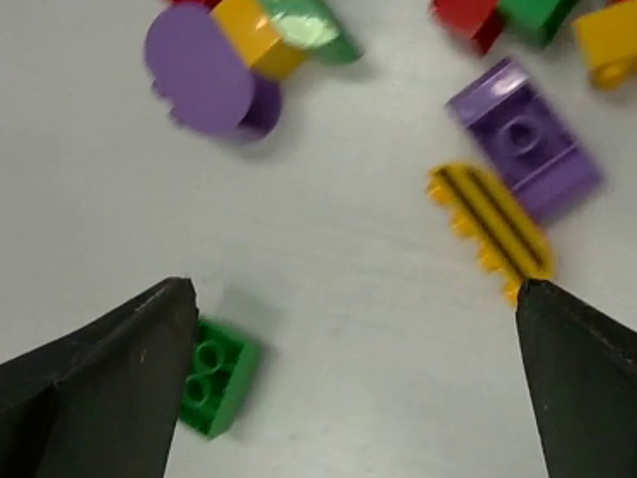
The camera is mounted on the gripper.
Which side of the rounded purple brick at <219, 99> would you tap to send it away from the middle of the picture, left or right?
right

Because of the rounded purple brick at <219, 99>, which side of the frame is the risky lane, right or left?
left

